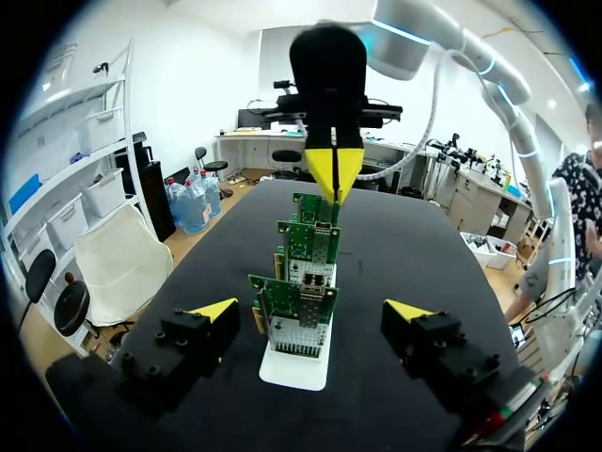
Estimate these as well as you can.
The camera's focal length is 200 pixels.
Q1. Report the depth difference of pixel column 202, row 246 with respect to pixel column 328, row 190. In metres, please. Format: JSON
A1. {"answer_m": 0.247}

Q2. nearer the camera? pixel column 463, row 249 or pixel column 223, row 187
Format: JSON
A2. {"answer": "pixel column 463, row 249"}

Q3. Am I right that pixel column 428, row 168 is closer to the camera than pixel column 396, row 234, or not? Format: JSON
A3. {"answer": false}

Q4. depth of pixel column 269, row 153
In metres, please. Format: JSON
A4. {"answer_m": 3.105}

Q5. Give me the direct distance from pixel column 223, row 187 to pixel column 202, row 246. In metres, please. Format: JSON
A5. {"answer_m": 2.485}

